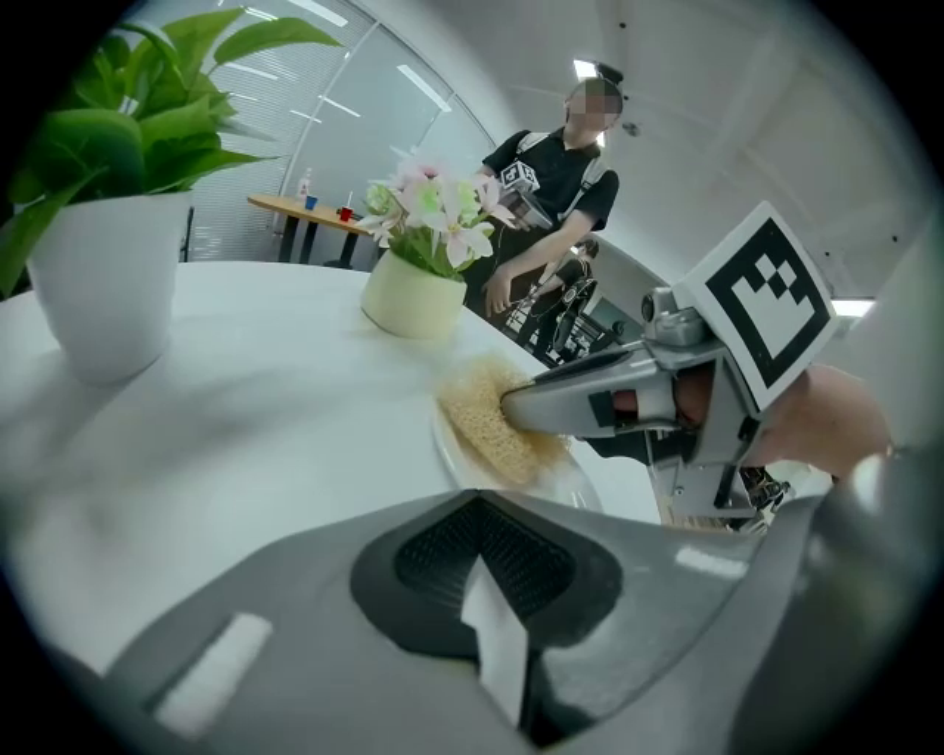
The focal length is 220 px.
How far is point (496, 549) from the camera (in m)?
0.082
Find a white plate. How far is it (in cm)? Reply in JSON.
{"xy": [565, 484], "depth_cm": 17.9}
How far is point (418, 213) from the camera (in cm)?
13.7
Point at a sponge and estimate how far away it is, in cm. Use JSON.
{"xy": [469, 394], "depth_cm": 15.0}
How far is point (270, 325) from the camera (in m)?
0.143
